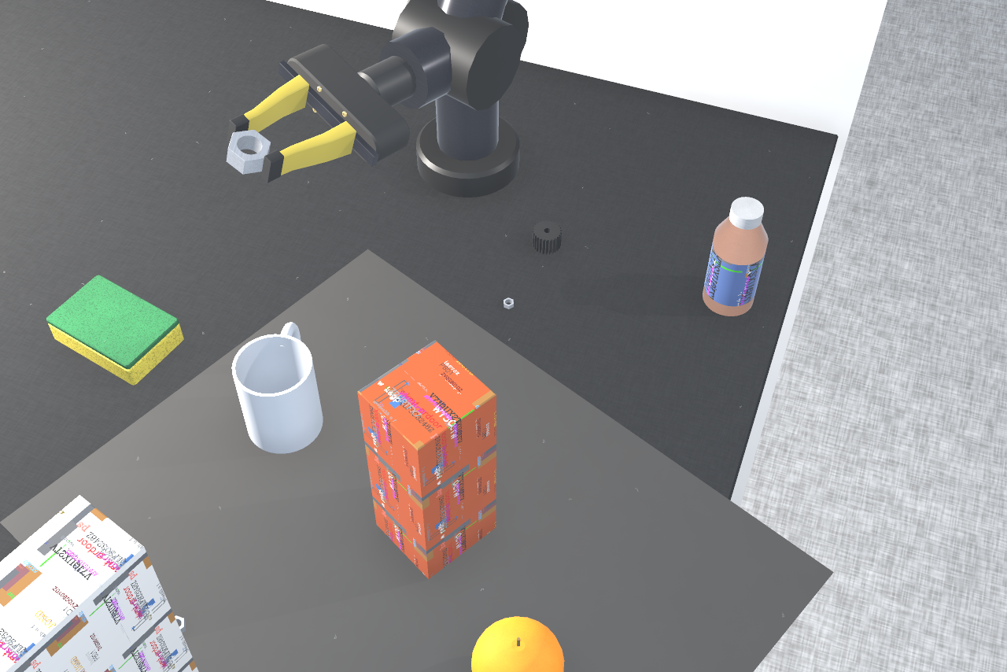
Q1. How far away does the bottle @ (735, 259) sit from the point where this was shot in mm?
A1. 1132 millimetres

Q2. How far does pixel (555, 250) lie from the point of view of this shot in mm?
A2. 1245 millimetres

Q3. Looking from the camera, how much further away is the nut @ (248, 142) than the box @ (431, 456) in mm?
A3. 144 millimetres

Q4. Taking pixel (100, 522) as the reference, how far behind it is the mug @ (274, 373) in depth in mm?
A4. 405 millimetres

